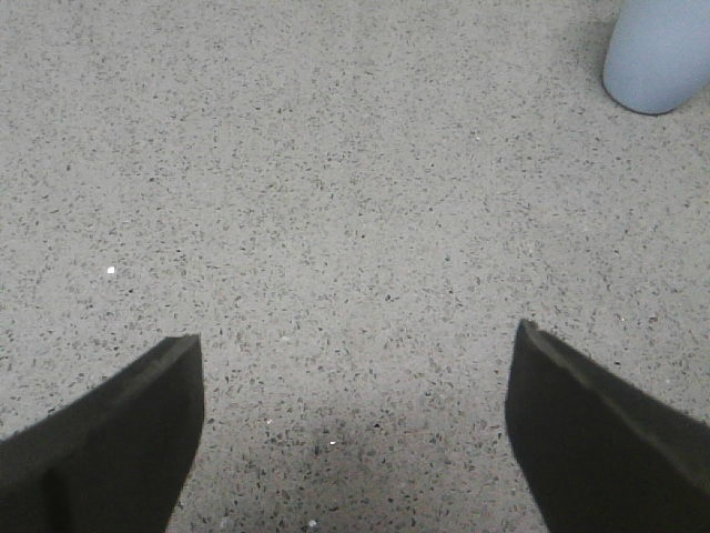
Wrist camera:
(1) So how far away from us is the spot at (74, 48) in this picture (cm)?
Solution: 36.1cm
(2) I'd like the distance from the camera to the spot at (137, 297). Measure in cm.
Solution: 27.6cm
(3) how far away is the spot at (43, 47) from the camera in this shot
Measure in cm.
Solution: 36.0cm
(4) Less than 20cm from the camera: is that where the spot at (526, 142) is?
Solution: nope
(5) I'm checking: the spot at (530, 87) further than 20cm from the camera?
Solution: yep
